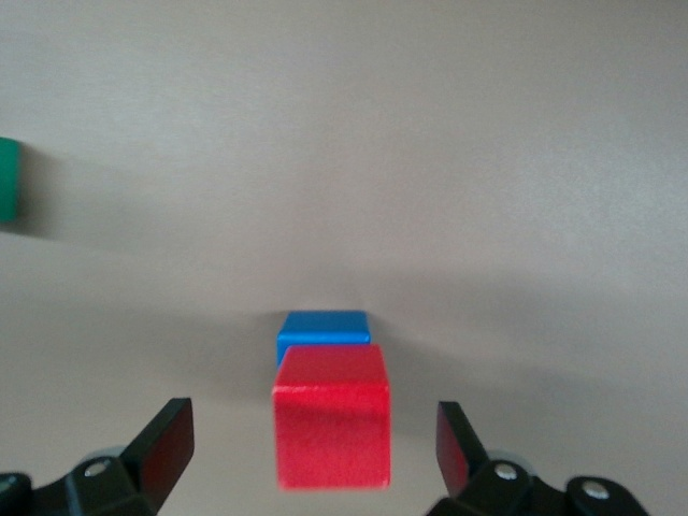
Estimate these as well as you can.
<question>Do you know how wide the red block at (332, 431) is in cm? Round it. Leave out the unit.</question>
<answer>5</answer>
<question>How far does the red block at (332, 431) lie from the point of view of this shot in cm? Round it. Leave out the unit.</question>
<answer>17</answer>
